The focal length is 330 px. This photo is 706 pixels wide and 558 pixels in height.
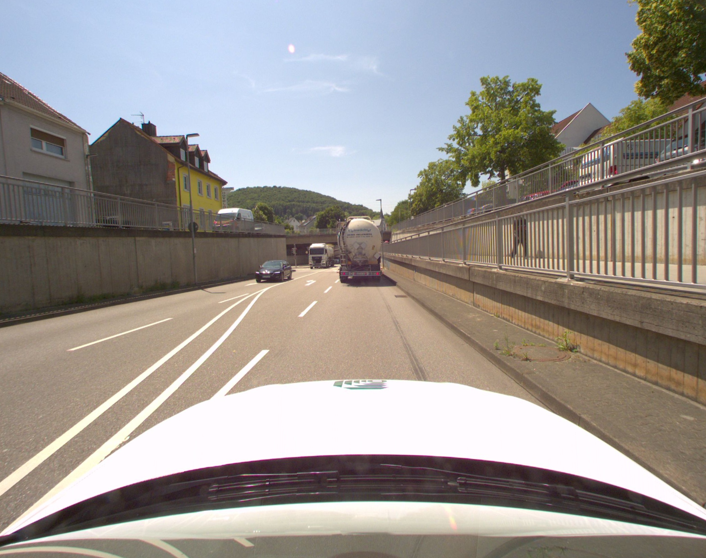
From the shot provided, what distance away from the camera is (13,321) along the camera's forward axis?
8.21 m

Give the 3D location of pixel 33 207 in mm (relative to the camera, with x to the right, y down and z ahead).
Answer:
(-17196, -3822, 17626)

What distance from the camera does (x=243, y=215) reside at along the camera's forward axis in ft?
96.2

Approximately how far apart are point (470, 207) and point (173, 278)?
663 inches

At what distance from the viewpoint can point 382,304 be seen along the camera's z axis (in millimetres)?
10658

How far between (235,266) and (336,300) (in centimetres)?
1581

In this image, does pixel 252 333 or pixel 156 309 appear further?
pixel 156 309

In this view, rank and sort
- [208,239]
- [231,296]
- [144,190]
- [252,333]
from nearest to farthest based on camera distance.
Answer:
1. [252,333]
2. [231,296]
3. [208,239]
4. [144,190]

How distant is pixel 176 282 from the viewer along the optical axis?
56.0 feet

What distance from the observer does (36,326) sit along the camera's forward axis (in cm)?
816

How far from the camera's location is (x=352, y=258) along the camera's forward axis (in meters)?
18.1

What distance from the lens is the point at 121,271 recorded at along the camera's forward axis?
43.7ft

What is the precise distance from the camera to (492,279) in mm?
7104

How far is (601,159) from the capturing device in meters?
8.59

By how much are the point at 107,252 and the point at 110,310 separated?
3371 millimetres

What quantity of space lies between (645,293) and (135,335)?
27.4 feet

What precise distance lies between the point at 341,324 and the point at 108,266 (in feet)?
34.3

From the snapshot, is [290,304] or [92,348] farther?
[290,304]

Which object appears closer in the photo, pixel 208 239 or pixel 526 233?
pixel 526 233

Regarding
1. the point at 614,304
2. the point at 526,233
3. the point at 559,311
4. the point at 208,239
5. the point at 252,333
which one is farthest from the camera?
the point at 208,239

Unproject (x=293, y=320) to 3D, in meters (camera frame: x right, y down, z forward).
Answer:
(-1.47, 1.00, 8.31)

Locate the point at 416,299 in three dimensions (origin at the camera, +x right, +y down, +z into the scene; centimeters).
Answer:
(218, 66, 1127)

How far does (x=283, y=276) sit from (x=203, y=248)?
532cm
